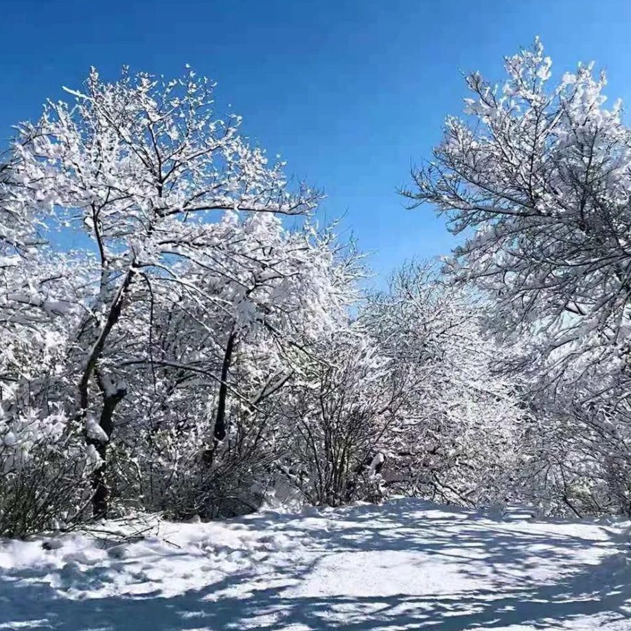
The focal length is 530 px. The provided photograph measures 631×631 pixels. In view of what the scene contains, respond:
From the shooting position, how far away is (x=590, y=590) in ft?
14.4

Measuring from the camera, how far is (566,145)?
6.68 m

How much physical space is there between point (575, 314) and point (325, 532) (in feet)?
18.8

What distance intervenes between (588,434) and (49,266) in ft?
33.8

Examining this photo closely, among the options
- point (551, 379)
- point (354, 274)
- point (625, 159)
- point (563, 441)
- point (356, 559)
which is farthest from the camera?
point (354, 274)

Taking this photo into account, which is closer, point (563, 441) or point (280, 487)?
point (280, 487)

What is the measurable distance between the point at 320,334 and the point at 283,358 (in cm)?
201

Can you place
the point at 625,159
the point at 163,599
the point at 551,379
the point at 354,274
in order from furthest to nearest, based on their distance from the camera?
the point at 354,274 → the point at 551,379 → the point at 625,159 → the point at 163,599

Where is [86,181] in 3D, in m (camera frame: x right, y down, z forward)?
(-2.54, -1.49, 5.91)

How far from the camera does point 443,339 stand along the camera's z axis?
53.5 feet

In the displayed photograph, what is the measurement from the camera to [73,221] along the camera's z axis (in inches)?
266

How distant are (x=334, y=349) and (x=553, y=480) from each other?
6736 millimetres

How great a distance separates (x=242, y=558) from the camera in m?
4.87

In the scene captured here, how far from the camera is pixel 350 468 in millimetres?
9942

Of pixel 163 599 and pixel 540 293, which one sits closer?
pixel 163 599

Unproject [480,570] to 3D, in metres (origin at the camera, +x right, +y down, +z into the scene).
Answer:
(1.55, 2.39, 4.92)

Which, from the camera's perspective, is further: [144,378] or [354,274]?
[354,274]

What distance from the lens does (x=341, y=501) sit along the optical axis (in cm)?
912

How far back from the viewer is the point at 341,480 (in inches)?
369

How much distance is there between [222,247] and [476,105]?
14.4ft

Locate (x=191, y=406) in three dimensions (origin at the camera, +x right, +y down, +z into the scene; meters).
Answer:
(-2.21, 1.64, 9.45)

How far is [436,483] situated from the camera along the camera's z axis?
14080 mm

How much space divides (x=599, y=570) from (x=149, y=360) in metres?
5.61
